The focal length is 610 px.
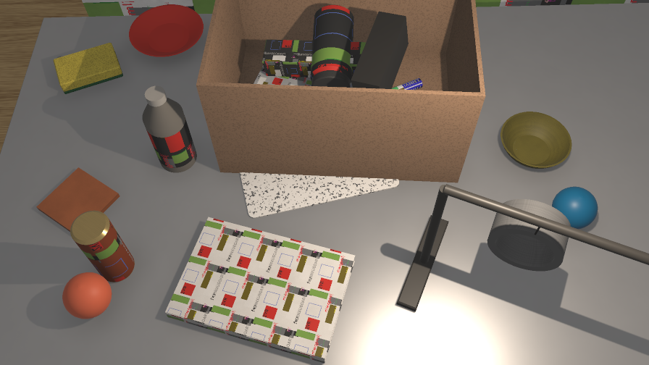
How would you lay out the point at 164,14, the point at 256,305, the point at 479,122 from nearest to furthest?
the point at 256,305 → the point at 479,122 → the point at 164,14

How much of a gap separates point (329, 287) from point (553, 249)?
0.319m

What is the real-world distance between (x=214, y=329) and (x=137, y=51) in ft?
1.968

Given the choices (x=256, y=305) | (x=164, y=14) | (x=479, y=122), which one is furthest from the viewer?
(x=164, y=14)

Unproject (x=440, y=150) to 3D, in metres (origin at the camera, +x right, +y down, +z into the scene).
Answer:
(0.179, -0.049, 0.949)

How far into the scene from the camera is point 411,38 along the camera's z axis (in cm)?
115.1

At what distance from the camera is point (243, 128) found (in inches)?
36.65

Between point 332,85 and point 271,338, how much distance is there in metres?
0.412

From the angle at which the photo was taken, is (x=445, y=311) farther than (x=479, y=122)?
No

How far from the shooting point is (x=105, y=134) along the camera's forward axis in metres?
1.085

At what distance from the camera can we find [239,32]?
1.118 metres

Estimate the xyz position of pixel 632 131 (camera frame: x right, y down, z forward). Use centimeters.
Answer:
(54.2, -9.0, 107.5)

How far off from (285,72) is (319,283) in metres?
0.372

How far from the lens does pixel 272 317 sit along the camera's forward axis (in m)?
0.878

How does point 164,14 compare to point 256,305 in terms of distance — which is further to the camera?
point 164,14

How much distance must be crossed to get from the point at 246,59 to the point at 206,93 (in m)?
0.327

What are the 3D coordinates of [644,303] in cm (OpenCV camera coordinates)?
(47.3, 17.8, 90.5)

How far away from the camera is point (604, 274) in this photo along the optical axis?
931 mm

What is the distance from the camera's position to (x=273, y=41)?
1043 mm

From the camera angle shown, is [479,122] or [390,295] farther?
[479,122]

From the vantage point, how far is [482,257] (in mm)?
948

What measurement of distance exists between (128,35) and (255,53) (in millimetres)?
262

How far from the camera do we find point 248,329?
0.869 metres
